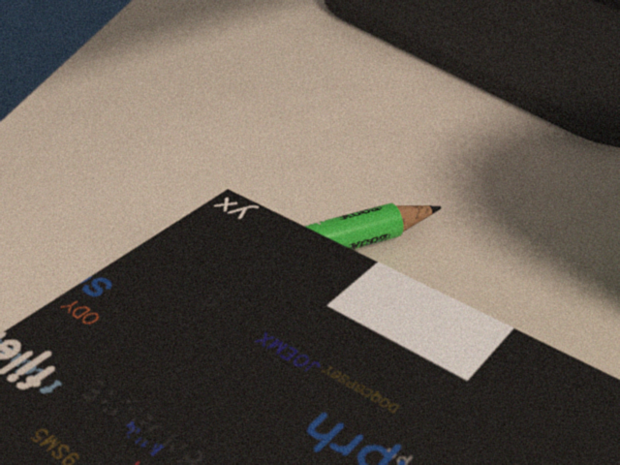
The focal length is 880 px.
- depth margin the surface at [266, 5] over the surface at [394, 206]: 13.7 centimetres
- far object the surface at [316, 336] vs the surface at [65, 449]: the surface at [316, 336]
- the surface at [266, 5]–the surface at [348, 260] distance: 22.2 centimetres
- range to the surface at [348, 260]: 18.6 centimetres
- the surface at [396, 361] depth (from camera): 16.2 centimetres
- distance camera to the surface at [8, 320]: 21.9 centimetres
